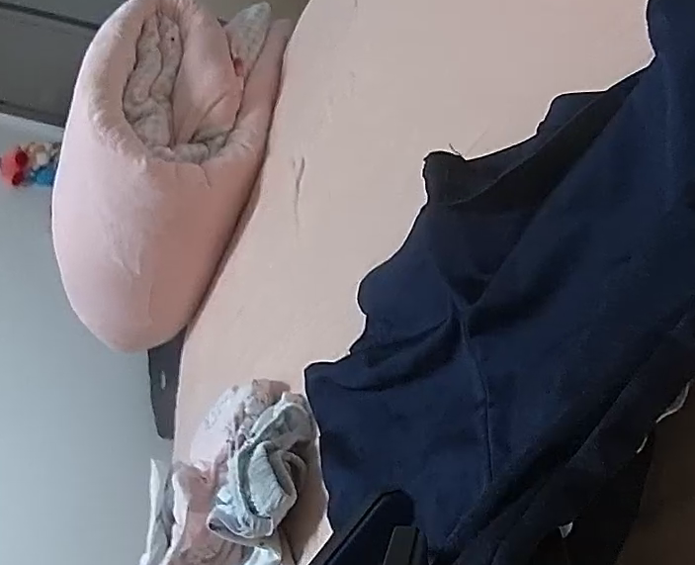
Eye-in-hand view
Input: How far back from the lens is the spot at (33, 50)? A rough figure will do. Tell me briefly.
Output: It's roughly 9ft from the lens.
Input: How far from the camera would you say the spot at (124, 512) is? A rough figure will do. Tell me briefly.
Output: The camera is 7ft from the spot at (124, 512).
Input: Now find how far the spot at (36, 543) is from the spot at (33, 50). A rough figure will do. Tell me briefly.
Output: Somewhere around 7ft.
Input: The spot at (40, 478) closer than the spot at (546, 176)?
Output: no
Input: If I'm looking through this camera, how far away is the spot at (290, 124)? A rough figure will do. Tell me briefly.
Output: It's about 3ft away.
